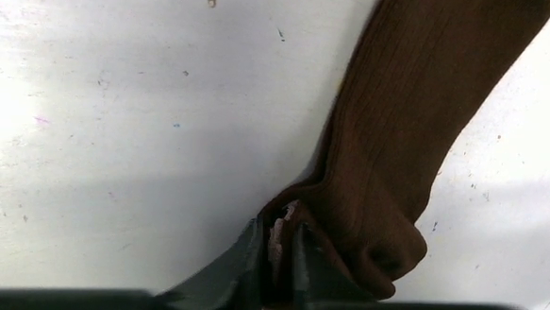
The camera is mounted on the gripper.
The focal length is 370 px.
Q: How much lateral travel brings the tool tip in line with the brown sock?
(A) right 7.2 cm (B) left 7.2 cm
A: (A) right 7.2 cm
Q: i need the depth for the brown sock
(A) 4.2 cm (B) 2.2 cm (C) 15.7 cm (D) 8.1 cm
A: (C) 15.7 cm
